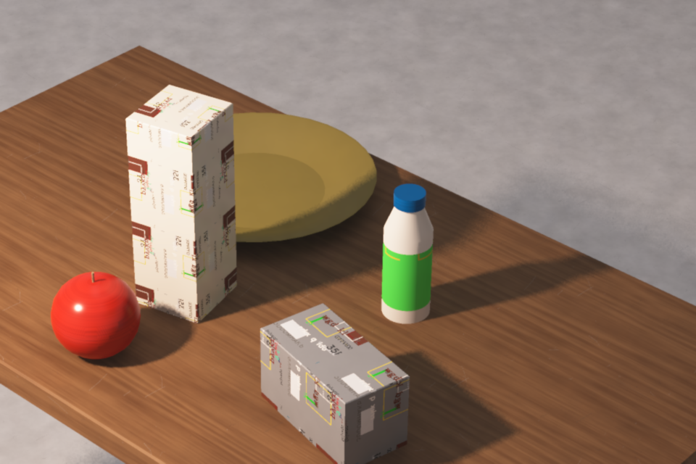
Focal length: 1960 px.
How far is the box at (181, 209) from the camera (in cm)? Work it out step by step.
Real span ≈ 22.3 cm
Endpoints: (179, 87), (184, 318)
Apparent span = √((184 − 179)² + (318 − 87)²) = 231 px
Distance = focal length × real span / apparent span = 1960 × 22.3 / 231 = 189.2 cm
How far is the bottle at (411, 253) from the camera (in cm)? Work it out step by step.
Real span ≈ 4.6 cm
Endpoints: (383, 252), (431, 254)
Apparent span = √((431 − 383)² + (254 − 252)²) = 48 px
Distance = focal length × real span / apparent span = 1960 × 4.6 / 48 = 187.8 cm
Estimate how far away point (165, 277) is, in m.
1.87
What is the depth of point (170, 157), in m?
1.79
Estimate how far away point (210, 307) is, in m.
1.89
